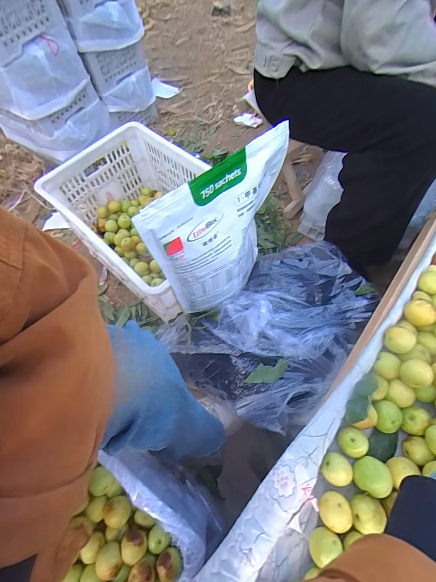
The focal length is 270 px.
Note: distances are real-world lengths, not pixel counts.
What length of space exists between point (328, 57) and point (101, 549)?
3.203ft

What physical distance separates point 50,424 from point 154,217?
0.233m

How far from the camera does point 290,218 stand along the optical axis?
927 millimetres

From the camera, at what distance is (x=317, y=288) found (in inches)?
23.12

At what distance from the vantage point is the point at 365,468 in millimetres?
329

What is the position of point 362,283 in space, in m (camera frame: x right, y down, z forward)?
(0.325, -0.018, 0.597)

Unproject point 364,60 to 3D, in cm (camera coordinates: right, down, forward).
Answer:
(26.1, -41.1, 47.3)

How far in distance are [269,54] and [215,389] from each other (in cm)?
75.4

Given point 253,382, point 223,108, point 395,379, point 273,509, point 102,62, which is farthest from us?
point 223,108

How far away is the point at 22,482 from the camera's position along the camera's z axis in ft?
0.649

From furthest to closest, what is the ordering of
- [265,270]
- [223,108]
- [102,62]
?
1. [223,108]
2. [102,62]
3. [265,270]

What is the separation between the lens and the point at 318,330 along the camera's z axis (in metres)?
0.547

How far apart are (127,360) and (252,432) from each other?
1.665 ft

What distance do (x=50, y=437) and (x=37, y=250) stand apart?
147mm

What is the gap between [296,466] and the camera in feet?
1.057

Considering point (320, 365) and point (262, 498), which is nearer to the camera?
point (262, 498)

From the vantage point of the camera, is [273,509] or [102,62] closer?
[273,509]

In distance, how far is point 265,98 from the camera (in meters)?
0.694

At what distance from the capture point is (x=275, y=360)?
0.525 m

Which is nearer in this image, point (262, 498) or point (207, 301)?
point (262, 498)

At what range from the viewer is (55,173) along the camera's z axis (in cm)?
69.4

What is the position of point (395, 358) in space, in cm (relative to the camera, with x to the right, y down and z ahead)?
(25.4, 9.6, 37.8)

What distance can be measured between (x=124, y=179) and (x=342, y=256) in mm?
687
